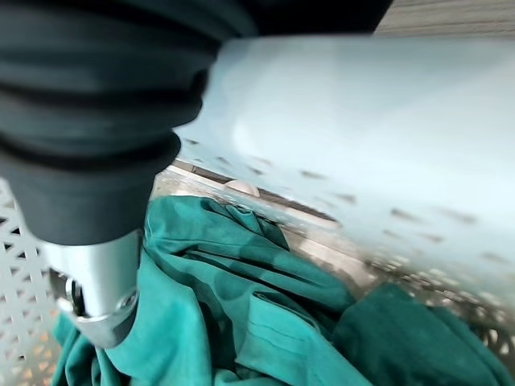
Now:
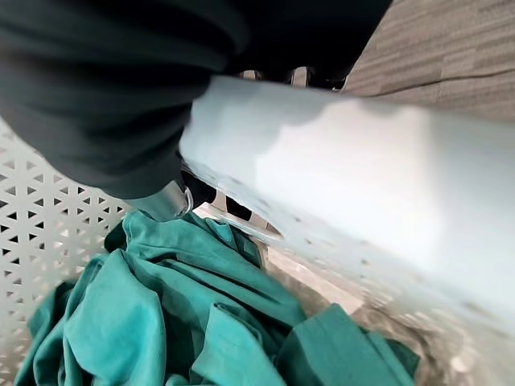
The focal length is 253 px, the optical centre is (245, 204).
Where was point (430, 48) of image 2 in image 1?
out of view
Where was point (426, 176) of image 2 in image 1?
out of view
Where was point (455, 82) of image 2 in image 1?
out of view
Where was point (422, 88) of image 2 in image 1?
out of view
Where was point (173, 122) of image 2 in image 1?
moved
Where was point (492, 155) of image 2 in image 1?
out of view
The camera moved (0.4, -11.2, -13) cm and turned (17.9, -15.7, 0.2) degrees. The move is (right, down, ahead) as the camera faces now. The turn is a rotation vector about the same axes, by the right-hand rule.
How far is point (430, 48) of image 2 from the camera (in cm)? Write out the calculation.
Match in image 1: out of view, so can't triangulate
Estimated depth ≈ 80.1 cm
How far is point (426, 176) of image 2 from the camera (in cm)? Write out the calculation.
Match in image 1: out of view, so can't triangulate
Estimated depth ≈ 4.0 cm
